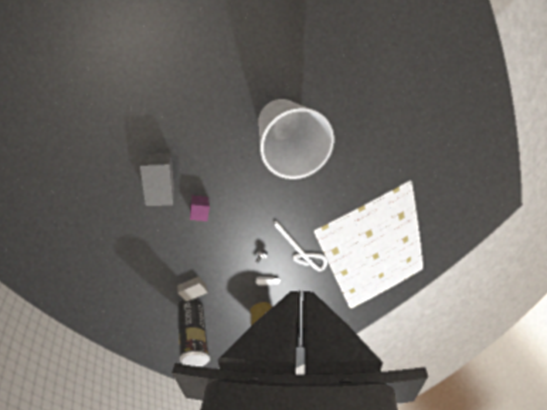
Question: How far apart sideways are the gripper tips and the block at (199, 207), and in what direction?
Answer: left by 15 centimeters

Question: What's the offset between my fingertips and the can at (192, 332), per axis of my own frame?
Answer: left by 19 centimeters; down by 33 centimeters; forward by 22 centimeters

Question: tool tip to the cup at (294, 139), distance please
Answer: 33 centimeters

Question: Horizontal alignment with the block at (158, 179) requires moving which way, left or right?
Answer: left

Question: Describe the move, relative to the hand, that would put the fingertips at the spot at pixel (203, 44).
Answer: left by 13 centimeters; up by 13 centimeters; forward by 29 centimeters

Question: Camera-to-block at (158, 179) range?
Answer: 40 centimeters

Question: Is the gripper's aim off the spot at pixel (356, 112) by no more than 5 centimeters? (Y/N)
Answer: N

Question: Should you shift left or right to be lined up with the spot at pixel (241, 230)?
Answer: left

